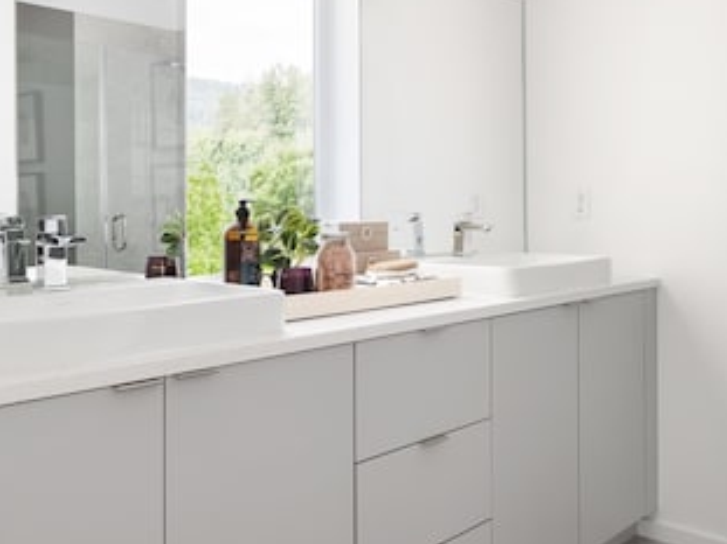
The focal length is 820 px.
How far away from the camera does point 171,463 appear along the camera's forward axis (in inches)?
56.5

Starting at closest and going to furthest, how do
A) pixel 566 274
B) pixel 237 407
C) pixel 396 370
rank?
pixel 237 407 → pixel 396 370 → pixel 566 274

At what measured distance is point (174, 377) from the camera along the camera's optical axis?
1.42 meters

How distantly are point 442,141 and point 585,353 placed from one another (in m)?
0.87

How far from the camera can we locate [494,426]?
6.83 feet

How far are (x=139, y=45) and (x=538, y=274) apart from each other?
1195 mm

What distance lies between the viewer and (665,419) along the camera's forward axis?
8.98 feet

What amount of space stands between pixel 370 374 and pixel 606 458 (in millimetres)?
1120

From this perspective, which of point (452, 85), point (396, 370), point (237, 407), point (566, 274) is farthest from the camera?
point (452, 85)

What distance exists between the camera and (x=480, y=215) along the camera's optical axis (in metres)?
2.90

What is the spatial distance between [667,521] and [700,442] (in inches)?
12.2

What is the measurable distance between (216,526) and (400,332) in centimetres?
55

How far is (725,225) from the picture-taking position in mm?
2520

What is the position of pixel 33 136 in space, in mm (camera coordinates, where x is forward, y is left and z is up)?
(1830, 704, 297)

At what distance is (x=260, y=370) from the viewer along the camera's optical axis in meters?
1.55

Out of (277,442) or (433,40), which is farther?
(433,40)

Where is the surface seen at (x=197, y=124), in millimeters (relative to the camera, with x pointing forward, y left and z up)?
(2247, 443, 402)

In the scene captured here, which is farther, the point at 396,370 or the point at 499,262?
the point at 499,262

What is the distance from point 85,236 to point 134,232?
12 centimetres

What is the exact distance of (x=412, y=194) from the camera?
268cm

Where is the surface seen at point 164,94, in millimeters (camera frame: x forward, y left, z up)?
(2067, 488, 445)

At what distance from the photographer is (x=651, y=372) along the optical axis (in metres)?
2.72

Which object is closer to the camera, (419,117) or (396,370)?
(396,370)
